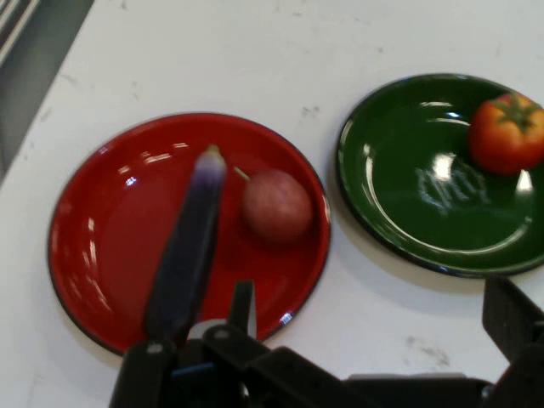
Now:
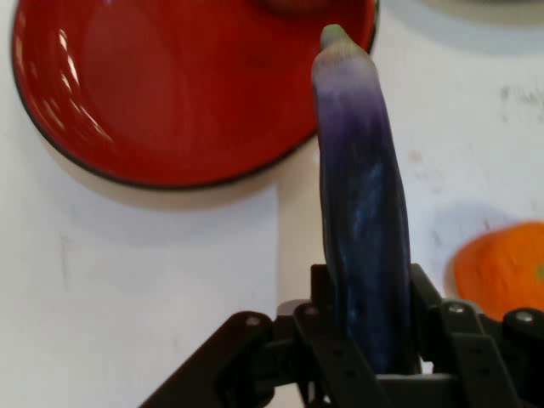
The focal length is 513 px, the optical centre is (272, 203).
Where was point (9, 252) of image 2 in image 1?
out of view
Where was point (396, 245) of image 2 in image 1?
out of view
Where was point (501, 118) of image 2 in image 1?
[401, 362]
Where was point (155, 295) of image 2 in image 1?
out of view
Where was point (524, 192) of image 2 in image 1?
out of view
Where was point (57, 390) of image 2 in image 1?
out of view
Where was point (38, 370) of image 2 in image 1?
out of view
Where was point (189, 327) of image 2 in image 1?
out of view
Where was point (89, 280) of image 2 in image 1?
out of view
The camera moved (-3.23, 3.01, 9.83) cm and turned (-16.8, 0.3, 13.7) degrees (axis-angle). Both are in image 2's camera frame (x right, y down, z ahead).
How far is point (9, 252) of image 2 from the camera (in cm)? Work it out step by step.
Match in image 1: out of view, so can't triangulate
Depth ≈ 35.2 cm
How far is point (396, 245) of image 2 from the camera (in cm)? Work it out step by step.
Match in image 1: out of view, so can't triangulate
Depth ≈ 15.2 cm
